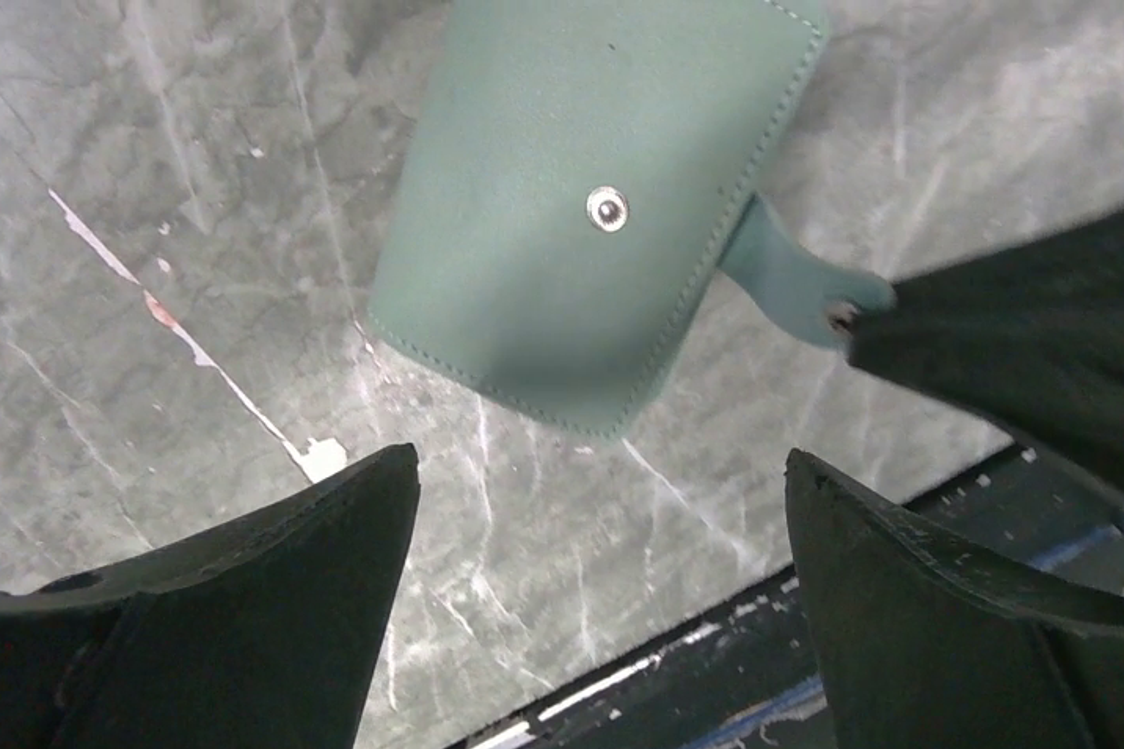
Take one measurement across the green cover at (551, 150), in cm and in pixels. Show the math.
Physical size ≈ 6.9 cm
Opposite edges: (429, 93), (731, 236)
Size in the image = √((731 - 429)² + (236 - 93)²) = 334 px
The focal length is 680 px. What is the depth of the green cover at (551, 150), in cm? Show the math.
Distance = focal length × physical size / size in the image = 680 × 6.9 / 334 = 14.0 cm
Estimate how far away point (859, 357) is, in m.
0.13
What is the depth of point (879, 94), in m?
0.18
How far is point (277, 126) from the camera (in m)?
0.15
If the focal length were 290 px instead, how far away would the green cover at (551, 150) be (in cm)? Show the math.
Distance = focal length × physical size / size in the image = 290 × 6.9 / 334 = 6.0 cm
